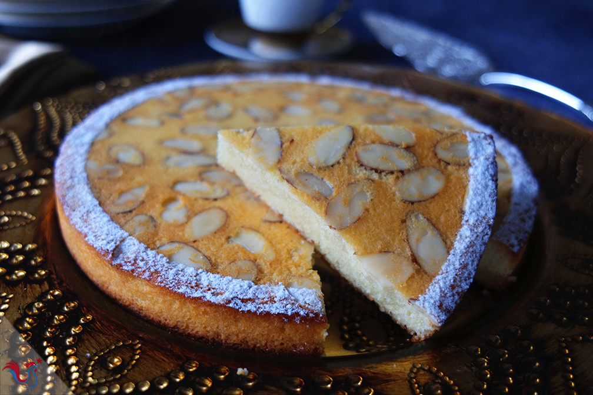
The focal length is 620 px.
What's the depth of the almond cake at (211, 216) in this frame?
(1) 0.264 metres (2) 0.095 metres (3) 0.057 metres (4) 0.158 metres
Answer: 1
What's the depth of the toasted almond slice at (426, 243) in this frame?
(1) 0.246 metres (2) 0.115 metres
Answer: 1
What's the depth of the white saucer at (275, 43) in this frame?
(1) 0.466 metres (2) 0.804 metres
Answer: 1
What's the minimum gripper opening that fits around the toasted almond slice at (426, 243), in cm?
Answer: 1.2 centimetres.
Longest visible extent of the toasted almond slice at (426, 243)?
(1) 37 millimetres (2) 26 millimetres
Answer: 2
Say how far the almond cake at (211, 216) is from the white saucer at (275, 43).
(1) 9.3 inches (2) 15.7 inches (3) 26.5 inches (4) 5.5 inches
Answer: 1
